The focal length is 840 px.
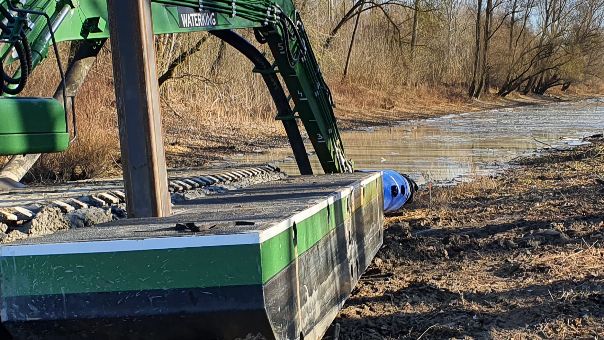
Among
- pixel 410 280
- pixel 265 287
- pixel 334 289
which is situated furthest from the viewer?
pixel 410 280

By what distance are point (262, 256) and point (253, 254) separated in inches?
1.4

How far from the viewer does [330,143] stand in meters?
8.55

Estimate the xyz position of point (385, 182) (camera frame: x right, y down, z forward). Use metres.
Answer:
(0.99, 0.14, 9.82)

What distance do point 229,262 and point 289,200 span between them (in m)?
1.42

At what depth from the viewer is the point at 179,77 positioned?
21733mm

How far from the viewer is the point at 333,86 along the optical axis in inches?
1437

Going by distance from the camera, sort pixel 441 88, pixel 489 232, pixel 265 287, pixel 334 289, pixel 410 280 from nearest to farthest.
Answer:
pixel 265 287 → pixel 334 289 → pixel 410 280 → pixel 489 232 → pixel 441 88

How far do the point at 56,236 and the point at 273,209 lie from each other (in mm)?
1061

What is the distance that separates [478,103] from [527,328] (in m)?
42.6

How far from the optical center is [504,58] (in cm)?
5280

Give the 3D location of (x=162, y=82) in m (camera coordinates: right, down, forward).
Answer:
(-3.40, -2.15, 20.96)

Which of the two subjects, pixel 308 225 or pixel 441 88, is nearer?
pixel 308 225

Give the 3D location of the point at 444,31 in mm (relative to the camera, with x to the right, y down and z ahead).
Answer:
(7881, -7671, 46233)

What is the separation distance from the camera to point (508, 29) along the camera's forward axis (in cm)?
5317

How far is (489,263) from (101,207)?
3.34 meters

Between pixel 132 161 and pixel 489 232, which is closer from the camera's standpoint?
pixel 132 161

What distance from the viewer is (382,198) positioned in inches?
289

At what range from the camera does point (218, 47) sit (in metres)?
26.1

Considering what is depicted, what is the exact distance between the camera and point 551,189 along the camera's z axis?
1096 centimetres

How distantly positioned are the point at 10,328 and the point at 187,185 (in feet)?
9.52

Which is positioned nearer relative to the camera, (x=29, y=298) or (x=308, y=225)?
(x=29, y=298)

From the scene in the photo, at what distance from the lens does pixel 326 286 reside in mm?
4409
